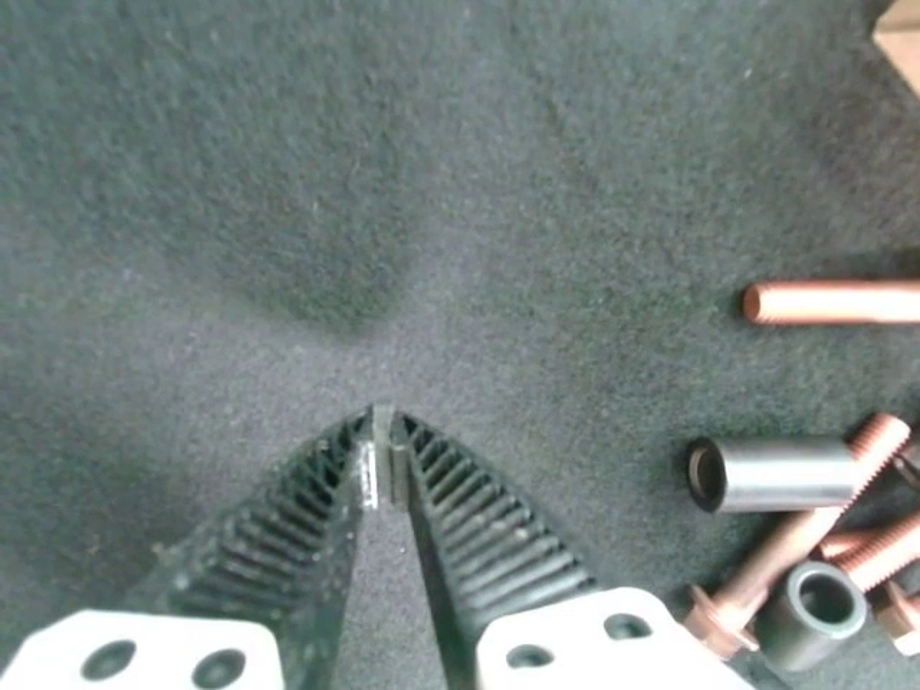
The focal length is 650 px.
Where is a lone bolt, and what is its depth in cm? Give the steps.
Position in the image: (834, 302)
Opposite edges: (830, 279), (830, 324)
Apparent span = 324 - 279 = 45 px
True span ≈ 1.0 cm
Distance from the camera = focal length × true span / apparent span = 650 × 1.0 / 45 = 14.4 cm
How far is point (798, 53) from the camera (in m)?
0.142
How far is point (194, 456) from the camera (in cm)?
15.6
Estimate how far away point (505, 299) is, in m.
0.152
